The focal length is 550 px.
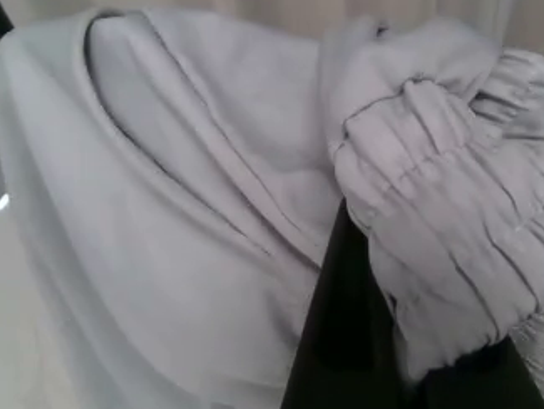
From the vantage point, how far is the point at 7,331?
137.3 cm

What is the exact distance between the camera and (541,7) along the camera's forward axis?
120.4 cm

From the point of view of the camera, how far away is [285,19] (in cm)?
125.9

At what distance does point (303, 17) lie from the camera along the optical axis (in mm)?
1256

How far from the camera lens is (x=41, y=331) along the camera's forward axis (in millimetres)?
1321
